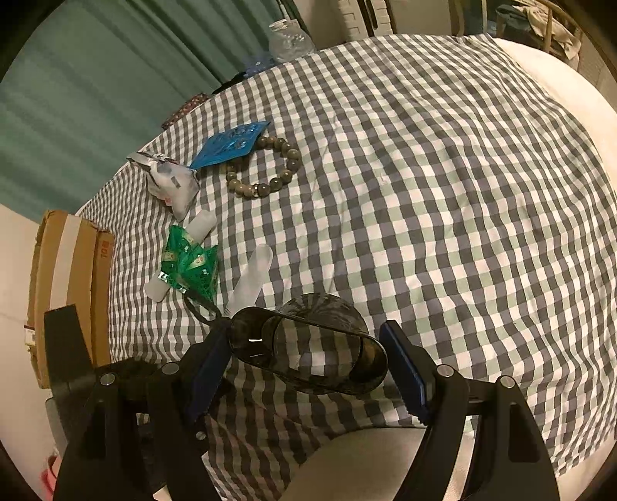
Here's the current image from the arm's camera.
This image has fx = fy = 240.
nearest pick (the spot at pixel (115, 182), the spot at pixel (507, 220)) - the spot at pixel (507, 220)
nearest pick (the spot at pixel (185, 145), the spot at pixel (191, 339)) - the spot at pixel (191, 339)
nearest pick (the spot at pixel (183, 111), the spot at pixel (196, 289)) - the spot at pixel (196, 289)
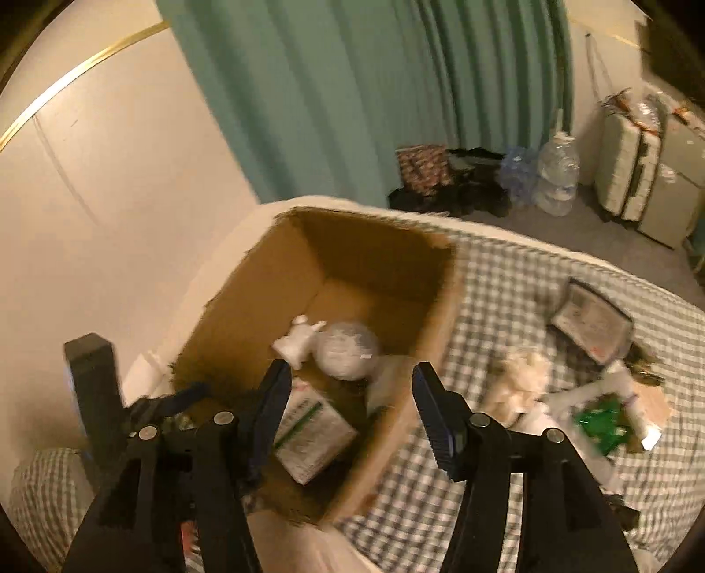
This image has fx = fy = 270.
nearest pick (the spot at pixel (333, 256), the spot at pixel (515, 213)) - the spot at pixel (333, 256)
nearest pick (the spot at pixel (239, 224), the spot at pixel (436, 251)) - the spot at pixel (436, 251)
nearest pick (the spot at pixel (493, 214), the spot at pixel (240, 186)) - the spot at pixel (240, 186)
